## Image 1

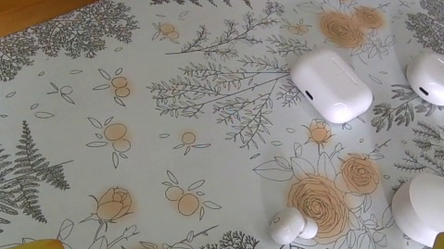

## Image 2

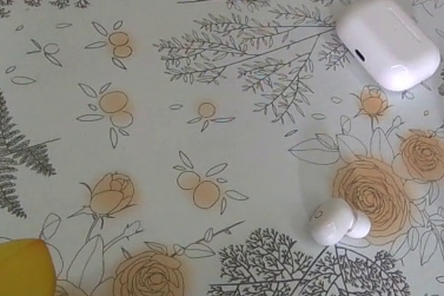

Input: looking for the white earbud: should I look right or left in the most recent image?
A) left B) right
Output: B
